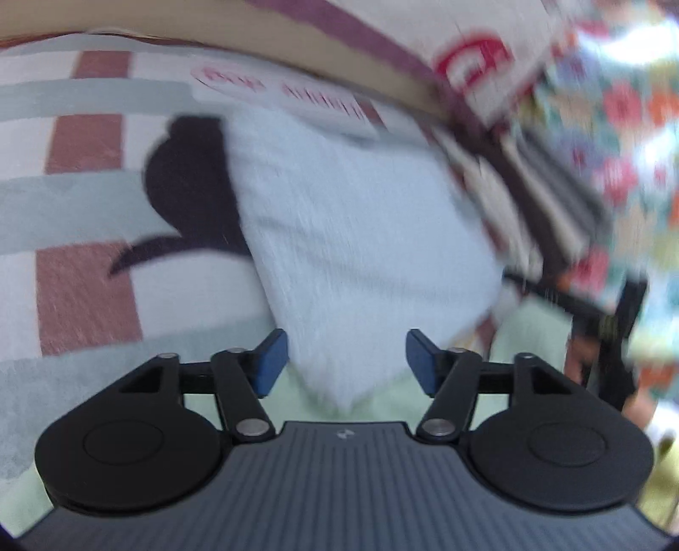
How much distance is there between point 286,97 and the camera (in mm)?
370

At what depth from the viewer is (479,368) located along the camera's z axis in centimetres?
8.9

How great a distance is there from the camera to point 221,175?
0.806 feet

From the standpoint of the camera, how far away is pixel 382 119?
0.52 metres

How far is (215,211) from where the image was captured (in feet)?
0.74

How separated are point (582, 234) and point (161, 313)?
62.7cm

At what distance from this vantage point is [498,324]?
16.01 inches

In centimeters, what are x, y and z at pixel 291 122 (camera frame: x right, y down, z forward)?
(-6.1, -16.8, 34.4)

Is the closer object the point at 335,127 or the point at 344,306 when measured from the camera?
the point at 344,306

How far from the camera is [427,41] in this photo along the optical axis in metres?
0.45

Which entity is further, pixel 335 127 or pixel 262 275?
pixel 335 127

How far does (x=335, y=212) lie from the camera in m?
0.30

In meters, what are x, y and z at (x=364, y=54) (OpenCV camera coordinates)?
(0.037, -0.355, 0.449)

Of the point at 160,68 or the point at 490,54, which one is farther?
the point at 490,54

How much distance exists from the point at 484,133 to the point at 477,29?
0.34m

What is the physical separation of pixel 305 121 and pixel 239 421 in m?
0.37

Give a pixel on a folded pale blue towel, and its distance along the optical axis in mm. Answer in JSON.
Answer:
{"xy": [356, 237], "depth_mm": 307}

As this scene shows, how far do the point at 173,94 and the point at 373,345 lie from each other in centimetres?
31.3
